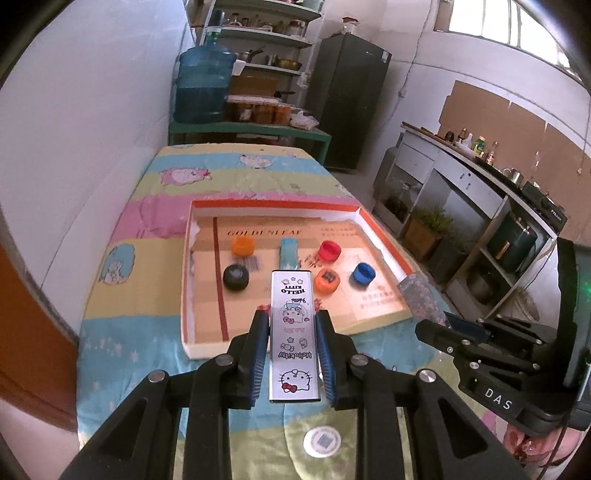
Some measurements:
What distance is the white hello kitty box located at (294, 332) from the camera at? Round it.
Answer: 4 inches.
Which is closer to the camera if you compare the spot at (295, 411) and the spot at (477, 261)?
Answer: The spot at (295, 411).
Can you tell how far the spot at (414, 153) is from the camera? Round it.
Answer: 48 inches.
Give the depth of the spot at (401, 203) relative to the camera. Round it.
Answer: 59 inches.
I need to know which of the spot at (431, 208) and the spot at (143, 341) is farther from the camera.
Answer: The spot at (431, 208).
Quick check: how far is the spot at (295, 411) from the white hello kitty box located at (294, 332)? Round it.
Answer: 4 inches.
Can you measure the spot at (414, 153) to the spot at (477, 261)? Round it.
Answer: 31 inches.
